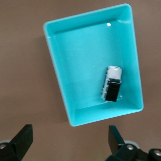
**Question:** How far the fingers are from the bin at column 82, row 64 (cm)? Tell me briefly.
**Answer:** roughly 34.3 cm

